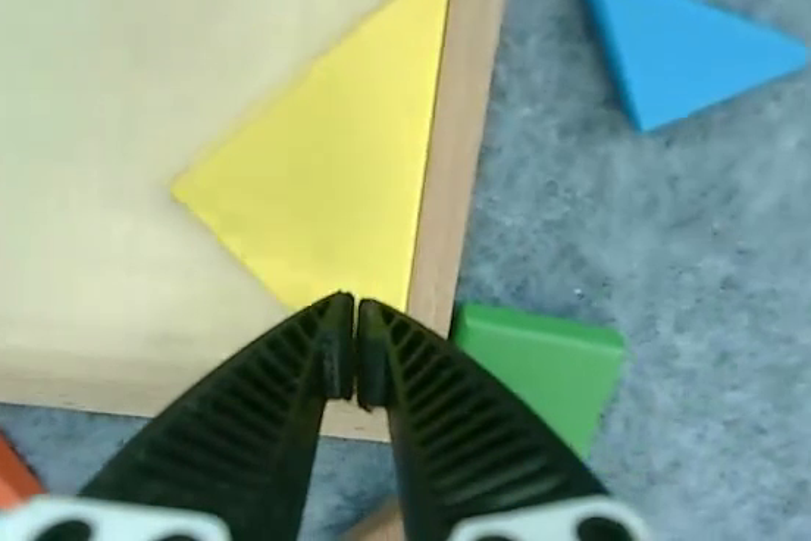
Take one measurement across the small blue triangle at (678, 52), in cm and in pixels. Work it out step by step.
Actual size ≈ 2.4 cm
Edges: (647, 129), (700, 1)
Size in pixels = √((700 − 647)² + (129 − 1)²) = 139 px
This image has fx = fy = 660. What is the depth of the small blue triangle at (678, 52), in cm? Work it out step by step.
Depth = focal length × actual size / size in pixels = 660 × 2.4 / 139 = 11.4 cm
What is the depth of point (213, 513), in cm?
7.6
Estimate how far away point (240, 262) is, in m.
0.147
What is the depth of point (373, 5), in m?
0.125
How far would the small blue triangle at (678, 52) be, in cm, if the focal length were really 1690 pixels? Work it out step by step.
Depth = focal length × actual size / size in pixels = 1690 × 2.4 / 139 = 29.2 cm
